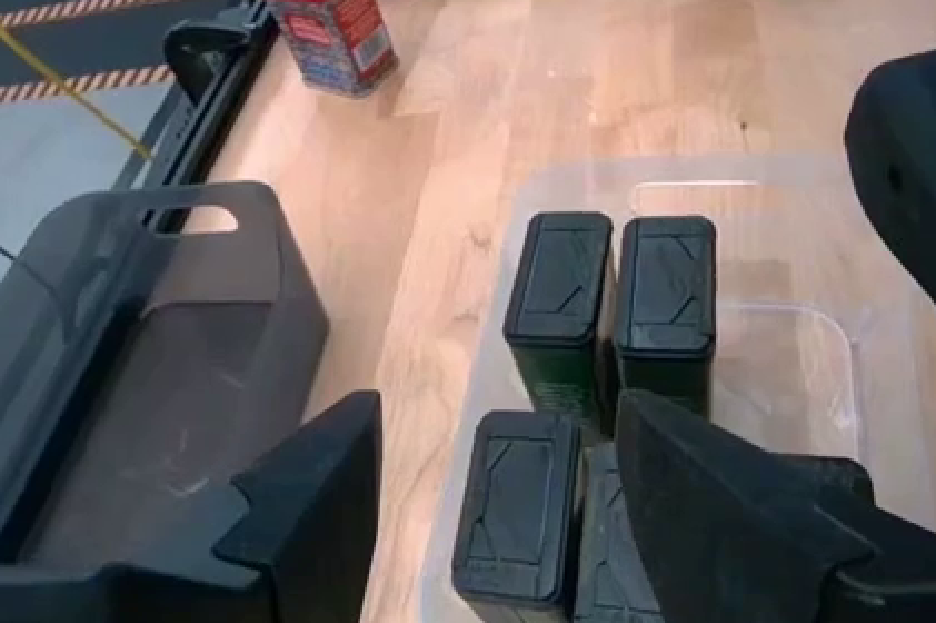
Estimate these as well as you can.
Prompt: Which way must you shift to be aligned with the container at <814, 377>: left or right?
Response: right

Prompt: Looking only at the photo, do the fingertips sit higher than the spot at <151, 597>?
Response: yes

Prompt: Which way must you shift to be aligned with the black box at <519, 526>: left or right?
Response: right

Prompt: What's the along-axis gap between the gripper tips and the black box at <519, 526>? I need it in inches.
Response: approx. 2.8 inches

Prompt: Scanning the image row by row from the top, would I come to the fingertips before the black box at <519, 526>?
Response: yes

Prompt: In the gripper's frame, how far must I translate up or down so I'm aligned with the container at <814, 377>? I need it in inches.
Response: 2.8 inches down

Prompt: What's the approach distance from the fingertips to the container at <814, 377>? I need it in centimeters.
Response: approx. 16.9 centimeters

